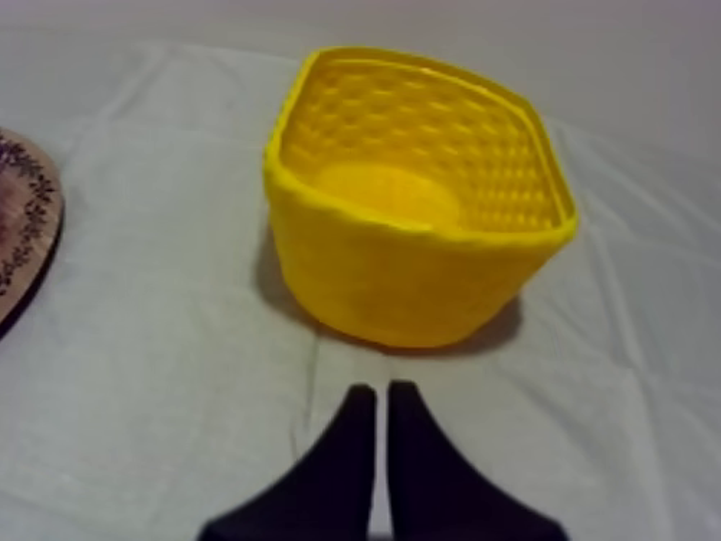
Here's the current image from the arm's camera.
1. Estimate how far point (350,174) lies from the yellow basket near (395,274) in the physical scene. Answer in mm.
193 mm
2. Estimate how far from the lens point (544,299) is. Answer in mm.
405 mm
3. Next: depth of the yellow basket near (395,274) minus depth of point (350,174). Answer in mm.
-173 mm
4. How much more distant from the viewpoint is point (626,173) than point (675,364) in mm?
198 mm
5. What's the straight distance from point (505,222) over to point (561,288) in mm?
74 mm
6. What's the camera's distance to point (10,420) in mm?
256 mm
